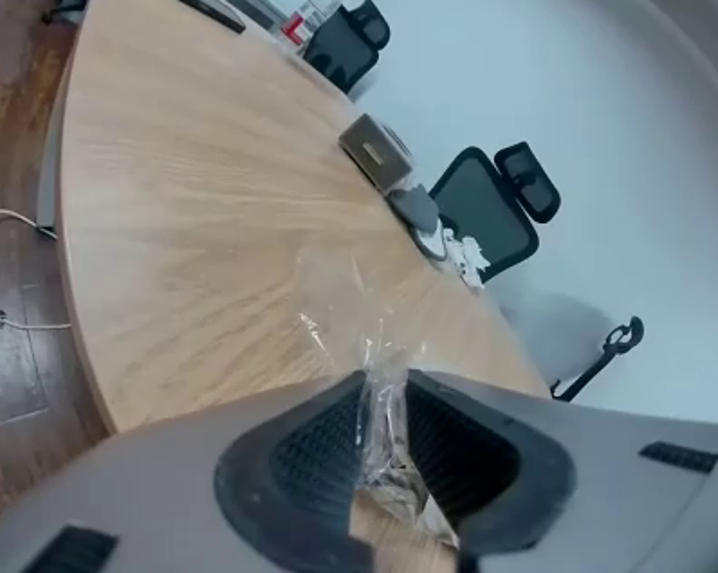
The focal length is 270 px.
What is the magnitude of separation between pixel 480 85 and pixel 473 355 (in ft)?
5.354

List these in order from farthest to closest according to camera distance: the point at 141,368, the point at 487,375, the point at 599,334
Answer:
the point at 599,334
the point at 487,375
the point at 141,368

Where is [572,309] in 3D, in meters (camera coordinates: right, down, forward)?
(1.178, 0.164, 1.274)

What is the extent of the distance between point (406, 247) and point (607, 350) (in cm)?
129.2

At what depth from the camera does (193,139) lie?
0.150m

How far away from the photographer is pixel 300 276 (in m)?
0.173

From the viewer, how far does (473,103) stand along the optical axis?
4.183ft

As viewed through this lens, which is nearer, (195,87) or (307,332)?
(307,332)

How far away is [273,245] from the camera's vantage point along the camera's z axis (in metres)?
0.167

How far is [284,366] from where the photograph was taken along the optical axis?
0.423 feet

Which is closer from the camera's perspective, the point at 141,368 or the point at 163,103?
the point at 141,368

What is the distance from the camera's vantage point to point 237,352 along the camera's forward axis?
11.4cm

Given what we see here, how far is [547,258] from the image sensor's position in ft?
4.218

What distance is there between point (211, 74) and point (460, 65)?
1706mm

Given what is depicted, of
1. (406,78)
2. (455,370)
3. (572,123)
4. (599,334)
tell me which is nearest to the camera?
(455,370)

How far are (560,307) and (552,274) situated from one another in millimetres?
193

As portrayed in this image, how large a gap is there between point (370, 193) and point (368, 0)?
4.758ft

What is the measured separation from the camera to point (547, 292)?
4.329 feet

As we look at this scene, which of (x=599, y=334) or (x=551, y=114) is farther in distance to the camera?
(x=599, y=334)

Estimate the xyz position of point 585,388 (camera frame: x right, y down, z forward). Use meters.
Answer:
(1.315, 0.660, 1.300)

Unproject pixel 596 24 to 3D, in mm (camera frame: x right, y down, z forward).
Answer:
(1395, -1497, 791)

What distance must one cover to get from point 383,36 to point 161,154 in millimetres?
1729

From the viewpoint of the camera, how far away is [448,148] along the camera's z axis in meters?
1.407
